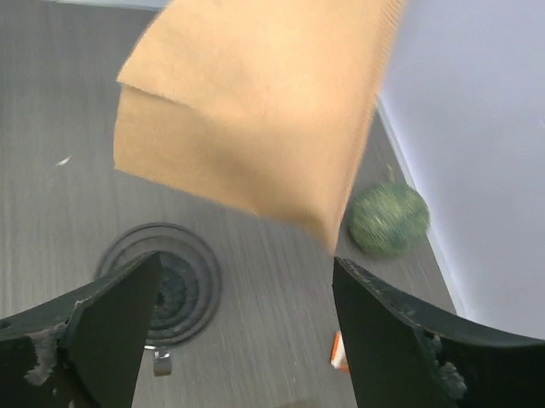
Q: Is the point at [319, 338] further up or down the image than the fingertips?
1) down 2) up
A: 1
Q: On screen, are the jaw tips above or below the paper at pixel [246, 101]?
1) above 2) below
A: 2
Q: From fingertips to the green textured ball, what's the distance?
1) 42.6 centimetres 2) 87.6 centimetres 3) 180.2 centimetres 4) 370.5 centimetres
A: 1
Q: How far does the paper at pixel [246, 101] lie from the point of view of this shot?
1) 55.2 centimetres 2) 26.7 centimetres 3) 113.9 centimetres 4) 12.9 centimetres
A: 4
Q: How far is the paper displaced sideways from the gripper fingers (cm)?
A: right: 0.1 centimetres
